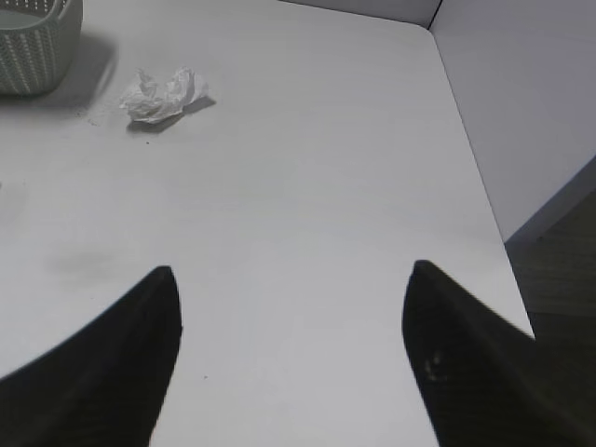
Looking down the gripper's axis, the fingertips are behind the basket @ [33, 47] by 13.5 inches.
Measured in the wrist cam image, the basket @ [33, 47]'s vertical distance from the end effector's aim line is 1.2 inches up.
To line up with the basket @ [33, 47], the gripper must shift left.
